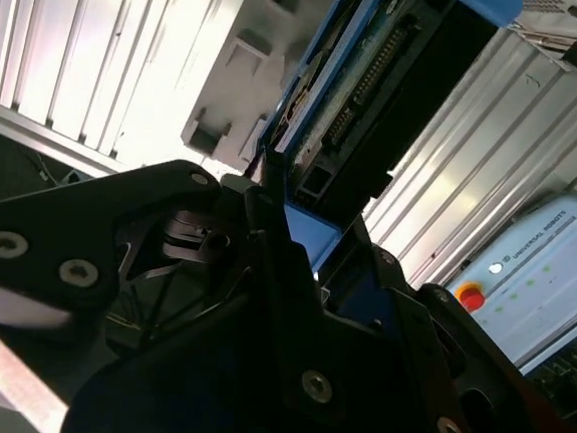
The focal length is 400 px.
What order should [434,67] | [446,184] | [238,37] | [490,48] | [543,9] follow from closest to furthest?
[434,67]
[543,9]
[238,37]
[490,48]
[446,184]

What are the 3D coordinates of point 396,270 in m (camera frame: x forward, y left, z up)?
(0.121, -0.033, -0.016)

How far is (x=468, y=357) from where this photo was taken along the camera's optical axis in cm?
10.3

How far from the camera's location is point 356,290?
120mm

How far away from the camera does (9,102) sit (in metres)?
0.451

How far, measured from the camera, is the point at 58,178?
137.3 centimetres

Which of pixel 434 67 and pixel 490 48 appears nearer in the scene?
pixel 434 67

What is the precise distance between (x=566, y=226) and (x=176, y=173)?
54.3cm

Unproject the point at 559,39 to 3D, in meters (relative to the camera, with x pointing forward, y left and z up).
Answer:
(0.344, -0.233, 0.152)

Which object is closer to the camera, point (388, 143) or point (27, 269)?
point (27, 269)

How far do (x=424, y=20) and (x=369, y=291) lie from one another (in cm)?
7.5

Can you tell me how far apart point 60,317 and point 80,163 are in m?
0.489

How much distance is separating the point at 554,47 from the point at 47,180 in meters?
1.491

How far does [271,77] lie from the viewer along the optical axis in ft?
1.413

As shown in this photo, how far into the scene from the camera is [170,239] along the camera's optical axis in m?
0.103

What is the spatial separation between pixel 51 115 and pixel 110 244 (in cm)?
47.5

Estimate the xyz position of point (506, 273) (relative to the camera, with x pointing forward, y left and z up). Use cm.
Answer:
(52.6, -28.6, -7.5)

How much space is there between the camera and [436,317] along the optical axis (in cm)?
11.4

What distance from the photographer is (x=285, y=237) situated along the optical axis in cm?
9.9

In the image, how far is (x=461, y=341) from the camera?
0.107 m

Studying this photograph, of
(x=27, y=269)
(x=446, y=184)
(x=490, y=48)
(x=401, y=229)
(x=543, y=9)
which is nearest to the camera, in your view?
(x=27, y=269)

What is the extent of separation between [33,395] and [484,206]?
55.0 cm

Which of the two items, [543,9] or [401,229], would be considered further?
[401,229]
